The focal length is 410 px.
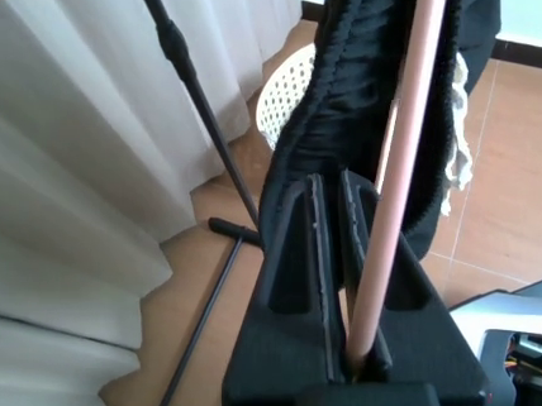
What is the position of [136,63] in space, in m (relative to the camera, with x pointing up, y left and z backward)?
(0.316, 0.304, -0.961)

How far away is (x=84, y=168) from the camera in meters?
0.934

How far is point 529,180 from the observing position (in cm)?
125.8

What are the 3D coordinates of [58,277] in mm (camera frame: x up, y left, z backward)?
(-164, 462, -932)

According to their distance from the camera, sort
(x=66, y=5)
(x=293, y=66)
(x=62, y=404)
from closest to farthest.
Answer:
(x=66, y=5)
(x=62, y=404)
(x=293, y=66)

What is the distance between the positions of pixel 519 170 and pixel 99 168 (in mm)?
1235

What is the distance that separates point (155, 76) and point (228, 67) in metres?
0.330

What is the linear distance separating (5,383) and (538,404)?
1.087 metres

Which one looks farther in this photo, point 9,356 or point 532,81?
point 532,81

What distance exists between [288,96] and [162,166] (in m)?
0.451

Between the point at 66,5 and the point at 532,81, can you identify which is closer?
the point at 66,5

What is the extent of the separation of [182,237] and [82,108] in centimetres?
63.9

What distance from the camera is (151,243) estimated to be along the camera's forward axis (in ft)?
4.008

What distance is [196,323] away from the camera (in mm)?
1247

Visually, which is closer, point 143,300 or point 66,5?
point 66,5

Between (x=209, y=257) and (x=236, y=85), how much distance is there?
56.4 cm

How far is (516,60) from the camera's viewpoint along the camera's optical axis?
1466 millimetres

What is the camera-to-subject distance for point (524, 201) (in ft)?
4.033

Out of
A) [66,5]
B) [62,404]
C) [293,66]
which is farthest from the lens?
[293,66]

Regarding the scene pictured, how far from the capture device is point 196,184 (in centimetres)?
139.6

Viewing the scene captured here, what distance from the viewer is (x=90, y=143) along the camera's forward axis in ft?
2.935

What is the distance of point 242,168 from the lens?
4.793 ft

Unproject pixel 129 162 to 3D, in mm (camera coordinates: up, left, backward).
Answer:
(95, 329, -994)
